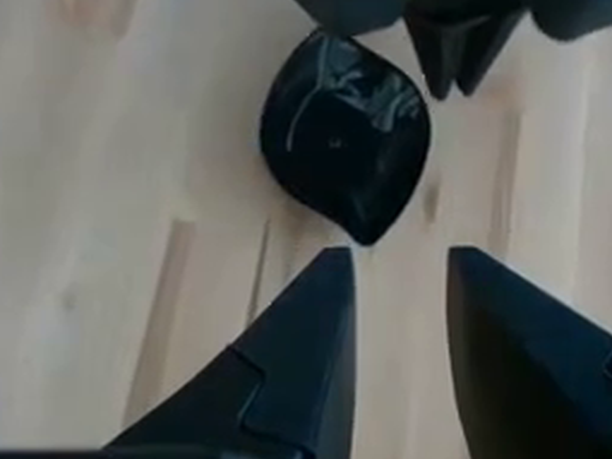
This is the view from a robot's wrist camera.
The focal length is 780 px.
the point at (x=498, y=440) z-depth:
9 cm
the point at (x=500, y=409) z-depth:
8 cm
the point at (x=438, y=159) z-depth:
42 cm
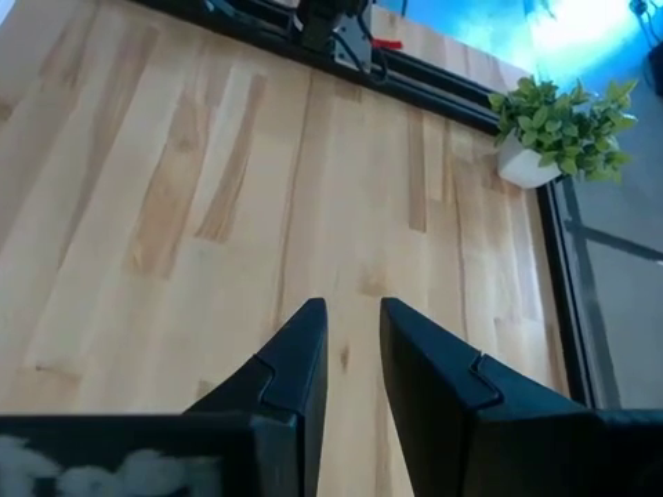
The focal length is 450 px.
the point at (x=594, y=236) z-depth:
206 cm
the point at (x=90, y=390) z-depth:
34 cm
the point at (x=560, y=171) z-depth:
58 cm
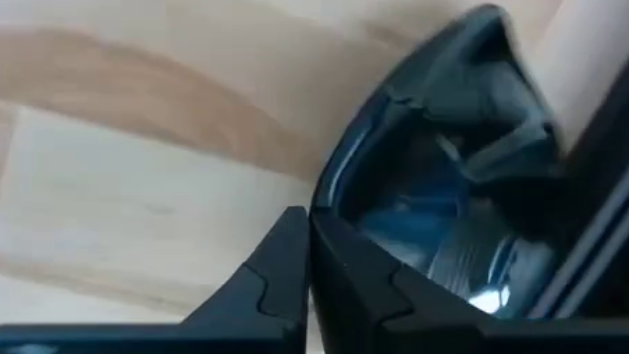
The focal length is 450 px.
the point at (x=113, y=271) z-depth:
14 cm
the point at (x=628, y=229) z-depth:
17 cm
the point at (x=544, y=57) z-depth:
14 cm
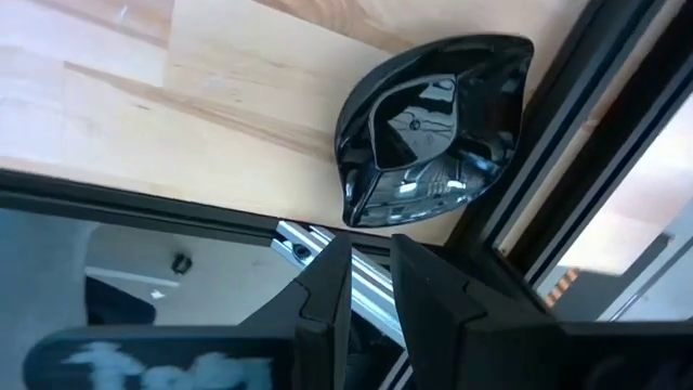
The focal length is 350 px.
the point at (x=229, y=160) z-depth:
17 cm
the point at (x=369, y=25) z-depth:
15 cm
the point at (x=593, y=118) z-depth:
20 cm
